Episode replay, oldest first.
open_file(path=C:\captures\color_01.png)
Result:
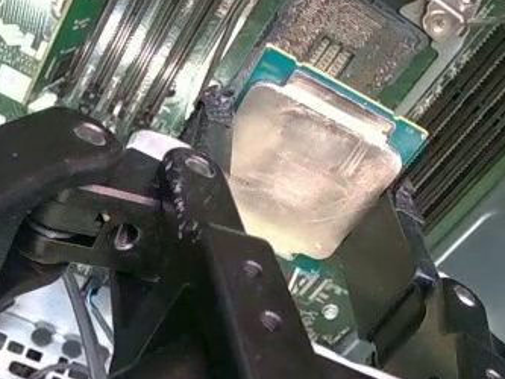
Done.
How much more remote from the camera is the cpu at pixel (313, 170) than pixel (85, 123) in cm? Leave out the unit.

3.9

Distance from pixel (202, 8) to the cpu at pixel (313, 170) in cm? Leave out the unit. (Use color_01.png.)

9.2

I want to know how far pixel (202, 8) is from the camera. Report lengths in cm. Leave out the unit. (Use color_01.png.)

21.0

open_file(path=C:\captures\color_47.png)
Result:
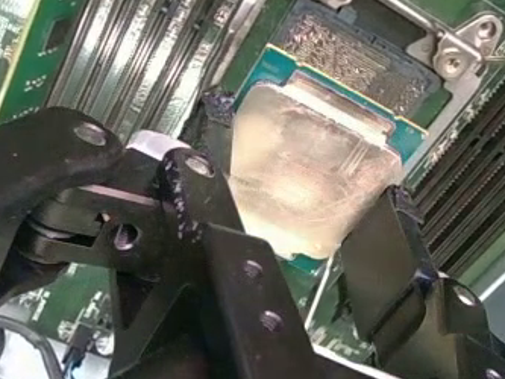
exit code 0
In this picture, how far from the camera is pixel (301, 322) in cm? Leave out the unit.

8.2

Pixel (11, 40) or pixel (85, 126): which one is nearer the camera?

pixel (85, 126)

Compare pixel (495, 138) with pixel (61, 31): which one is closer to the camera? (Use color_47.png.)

pixel (61, 31)

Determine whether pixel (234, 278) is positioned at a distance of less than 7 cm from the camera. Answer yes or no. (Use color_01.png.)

No

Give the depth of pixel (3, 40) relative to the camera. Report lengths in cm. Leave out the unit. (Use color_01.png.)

21.9

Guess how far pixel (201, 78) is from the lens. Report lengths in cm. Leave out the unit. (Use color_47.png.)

18.6

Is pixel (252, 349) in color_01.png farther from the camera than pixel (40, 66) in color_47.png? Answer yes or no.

No

